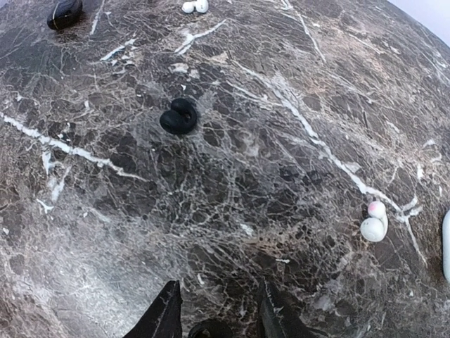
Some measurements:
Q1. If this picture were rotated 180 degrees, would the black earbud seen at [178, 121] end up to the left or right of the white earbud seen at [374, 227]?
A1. right

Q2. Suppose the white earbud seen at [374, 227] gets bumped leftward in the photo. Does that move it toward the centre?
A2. yes

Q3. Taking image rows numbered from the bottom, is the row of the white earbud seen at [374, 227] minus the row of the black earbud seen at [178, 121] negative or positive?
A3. negative

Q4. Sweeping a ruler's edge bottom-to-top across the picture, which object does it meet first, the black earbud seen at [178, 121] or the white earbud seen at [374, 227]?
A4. the white earbud

